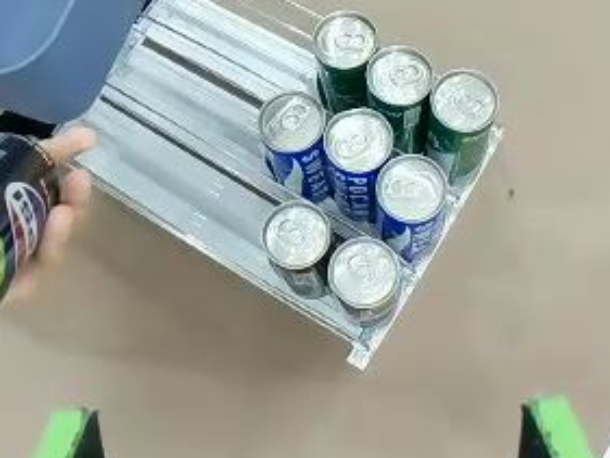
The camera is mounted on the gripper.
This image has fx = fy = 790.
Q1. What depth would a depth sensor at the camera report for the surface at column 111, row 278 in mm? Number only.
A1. 707

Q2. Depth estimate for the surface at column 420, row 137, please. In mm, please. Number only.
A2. 641

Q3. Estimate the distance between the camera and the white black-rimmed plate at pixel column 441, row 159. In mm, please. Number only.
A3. white black-rimmed plate not found

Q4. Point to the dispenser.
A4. column 192, row 72

